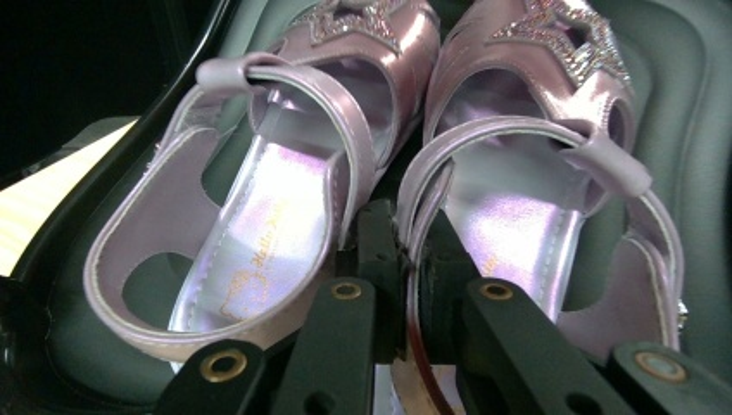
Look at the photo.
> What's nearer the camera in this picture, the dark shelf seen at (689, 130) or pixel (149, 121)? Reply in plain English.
The dark shelf seen at (689, 130) is the nearer one.
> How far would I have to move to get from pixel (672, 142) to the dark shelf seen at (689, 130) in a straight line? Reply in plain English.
Just about 0.9 centimeters.
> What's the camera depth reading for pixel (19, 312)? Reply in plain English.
It's about 14.5 centimeters away.
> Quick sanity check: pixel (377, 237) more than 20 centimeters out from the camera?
No
